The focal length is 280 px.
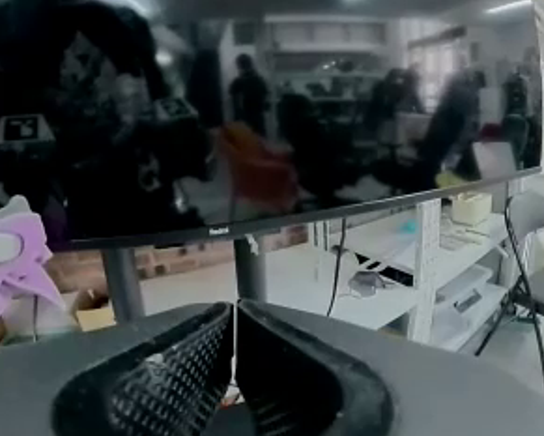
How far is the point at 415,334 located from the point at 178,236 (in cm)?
96.3

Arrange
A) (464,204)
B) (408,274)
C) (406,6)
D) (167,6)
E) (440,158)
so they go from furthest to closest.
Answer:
(464,204), (408,274), (440,158), (406,6), (167,6)

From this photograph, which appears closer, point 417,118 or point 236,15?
point 236,15

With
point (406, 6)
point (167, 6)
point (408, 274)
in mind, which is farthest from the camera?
point (408, 274)

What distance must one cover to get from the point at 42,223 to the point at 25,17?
0.218 m

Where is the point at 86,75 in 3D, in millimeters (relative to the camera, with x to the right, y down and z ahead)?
(-177, -131, 211)

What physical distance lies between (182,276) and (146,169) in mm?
970

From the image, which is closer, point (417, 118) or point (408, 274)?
point (417, 118)

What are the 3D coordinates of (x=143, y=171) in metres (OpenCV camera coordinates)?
(-0.128, -0.044, 0.258)

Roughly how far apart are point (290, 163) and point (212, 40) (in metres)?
0.152

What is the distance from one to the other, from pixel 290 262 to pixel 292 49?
3.356 ft

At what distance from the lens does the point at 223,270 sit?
3.903 feet

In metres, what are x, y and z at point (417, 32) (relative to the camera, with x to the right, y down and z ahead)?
(0.192, -0.222, 0.290)

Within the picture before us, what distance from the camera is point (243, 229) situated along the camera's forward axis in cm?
30.6

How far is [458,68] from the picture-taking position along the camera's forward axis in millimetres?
324

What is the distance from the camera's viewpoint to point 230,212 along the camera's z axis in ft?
0.977

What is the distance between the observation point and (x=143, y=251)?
108.5 cm

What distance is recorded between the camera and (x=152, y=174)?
0.859 feet

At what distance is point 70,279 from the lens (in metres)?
0.944

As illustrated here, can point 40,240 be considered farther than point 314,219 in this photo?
No

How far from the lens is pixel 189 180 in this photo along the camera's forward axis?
0.900 ft

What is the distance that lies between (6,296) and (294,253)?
115.9cm

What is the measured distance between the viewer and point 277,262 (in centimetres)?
122.2
